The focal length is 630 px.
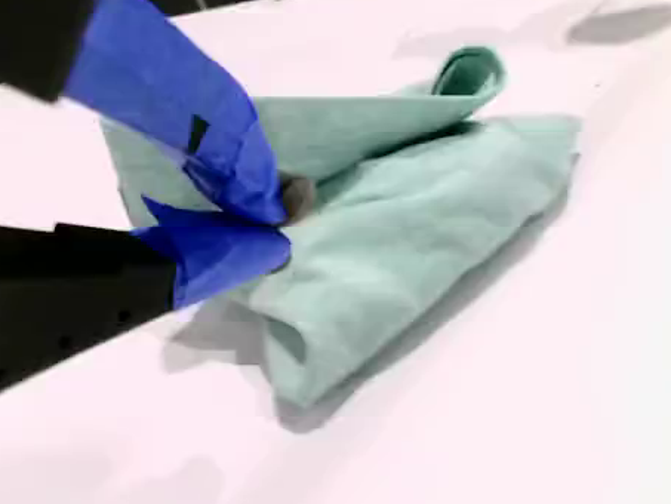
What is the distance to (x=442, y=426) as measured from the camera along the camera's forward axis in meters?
0.165

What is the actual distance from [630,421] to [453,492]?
0.045 m

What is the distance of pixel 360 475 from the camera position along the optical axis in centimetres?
16.1

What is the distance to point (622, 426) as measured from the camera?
0.148 m

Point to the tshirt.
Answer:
(425,215)

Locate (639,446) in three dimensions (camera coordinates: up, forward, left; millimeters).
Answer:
(-47, 142, -67)

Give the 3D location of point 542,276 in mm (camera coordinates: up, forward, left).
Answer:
(-9, 202, -66)

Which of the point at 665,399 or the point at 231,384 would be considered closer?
the point at 665,399

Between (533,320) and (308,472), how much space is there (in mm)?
80

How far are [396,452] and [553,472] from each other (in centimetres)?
3.8

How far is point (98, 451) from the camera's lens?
204mm

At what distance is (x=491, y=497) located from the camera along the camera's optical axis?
144 mm

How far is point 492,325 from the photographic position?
0.191 m

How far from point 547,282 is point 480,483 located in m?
0.078

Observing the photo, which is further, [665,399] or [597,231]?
[597,231]

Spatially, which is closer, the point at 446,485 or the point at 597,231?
the point at 446,485

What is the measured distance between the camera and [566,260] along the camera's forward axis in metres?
0.205

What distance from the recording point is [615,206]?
0.219 metres
